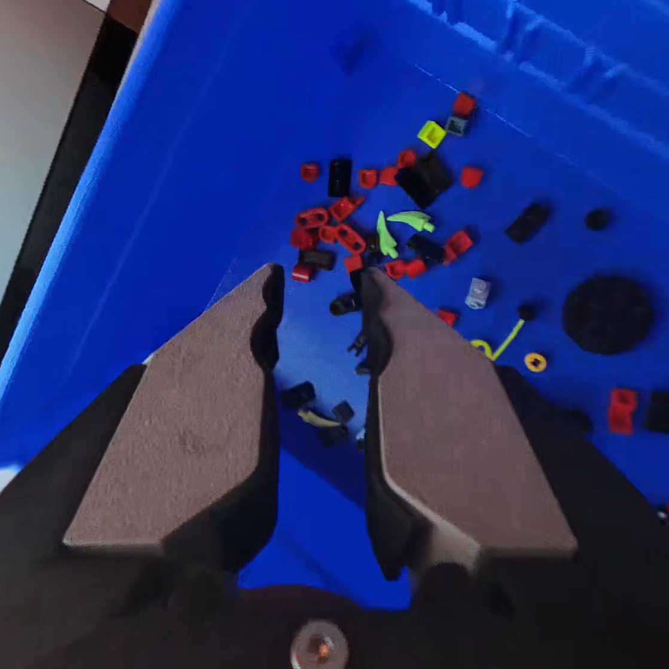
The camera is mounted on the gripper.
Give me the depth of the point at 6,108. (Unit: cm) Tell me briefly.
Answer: About 24.2 centimetres.
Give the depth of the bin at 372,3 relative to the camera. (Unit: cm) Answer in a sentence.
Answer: That's 16.6 centimetres.
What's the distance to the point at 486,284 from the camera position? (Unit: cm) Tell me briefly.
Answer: Maybe 20.2 centimetres.
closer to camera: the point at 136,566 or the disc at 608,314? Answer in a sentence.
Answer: It looks like the point at 136,566 is nearer.
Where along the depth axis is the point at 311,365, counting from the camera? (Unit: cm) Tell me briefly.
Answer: Around 23.3 centimetres.
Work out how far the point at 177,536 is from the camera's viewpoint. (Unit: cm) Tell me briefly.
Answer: Around 6.5 centimetres.
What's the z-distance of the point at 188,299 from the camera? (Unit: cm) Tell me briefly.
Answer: 21.7 centimetres from the camera.
